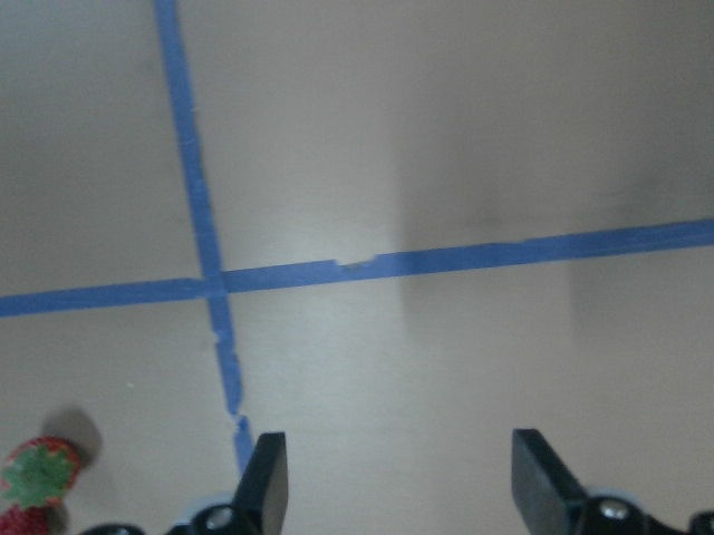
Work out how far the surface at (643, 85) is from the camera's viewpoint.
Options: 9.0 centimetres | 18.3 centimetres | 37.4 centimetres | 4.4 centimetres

18.3 centimetres

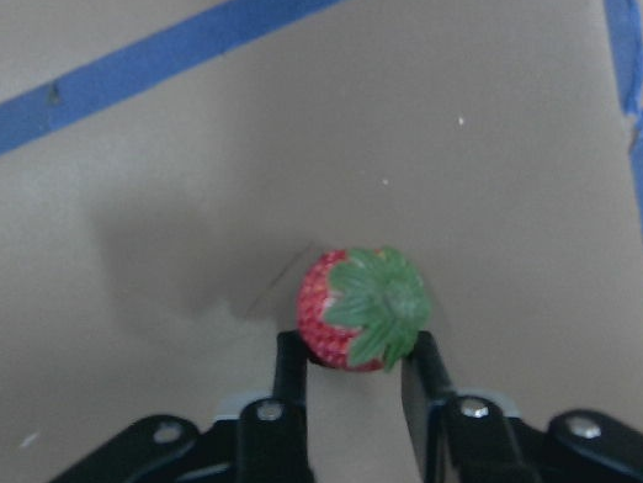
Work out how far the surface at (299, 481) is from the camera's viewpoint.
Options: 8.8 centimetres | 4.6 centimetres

8.8 centimetres

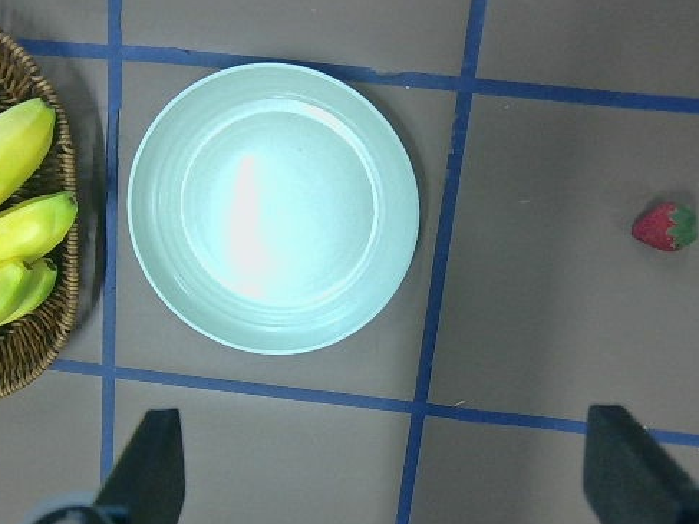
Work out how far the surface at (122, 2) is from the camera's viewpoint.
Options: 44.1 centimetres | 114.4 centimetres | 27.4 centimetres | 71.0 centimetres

44.1 centimetres

